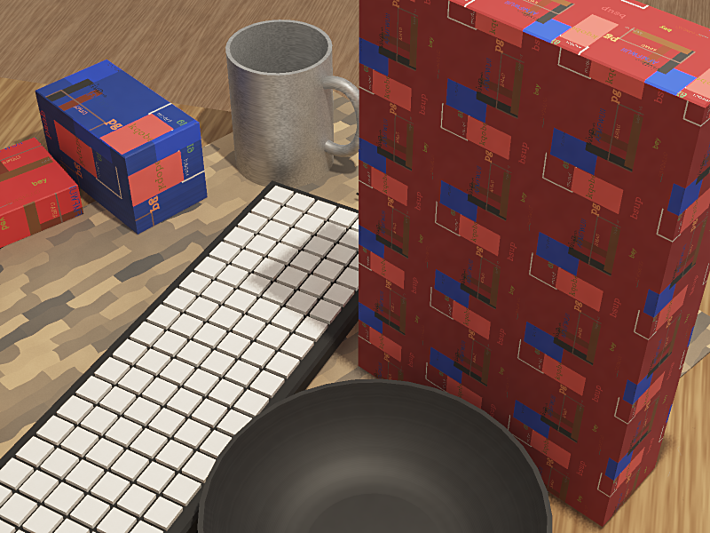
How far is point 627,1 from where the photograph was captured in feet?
1.753

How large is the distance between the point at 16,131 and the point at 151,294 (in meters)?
0.251

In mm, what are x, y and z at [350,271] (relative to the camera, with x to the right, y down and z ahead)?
(-3, 3, 807)

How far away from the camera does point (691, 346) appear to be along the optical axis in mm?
775

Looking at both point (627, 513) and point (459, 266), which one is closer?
point (459, 266)

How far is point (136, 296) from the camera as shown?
0.812 m

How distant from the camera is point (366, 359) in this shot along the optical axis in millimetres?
749

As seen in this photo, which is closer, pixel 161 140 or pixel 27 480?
pixel 27 480

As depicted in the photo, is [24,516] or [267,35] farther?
[267,35]

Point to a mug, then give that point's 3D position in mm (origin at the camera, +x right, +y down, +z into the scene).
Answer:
(285,103), at (-53, -123, 853)

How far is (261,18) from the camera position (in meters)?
2.922

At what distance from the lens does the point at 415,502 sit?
0.673m

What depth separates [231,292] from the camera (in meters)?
0.793

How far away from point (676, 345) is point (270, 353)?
269 mm

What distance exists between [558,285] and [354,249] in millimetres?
266

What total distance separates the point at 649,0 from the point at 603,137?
2.644 m

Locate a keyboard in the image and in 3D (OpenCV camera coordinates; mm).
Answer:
[191, 375], at (-107, 71, 736)

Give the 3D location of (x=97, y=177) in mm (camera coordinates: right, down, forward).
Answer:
(-198, -68, 869)

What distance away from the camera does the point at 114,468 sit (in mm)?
676
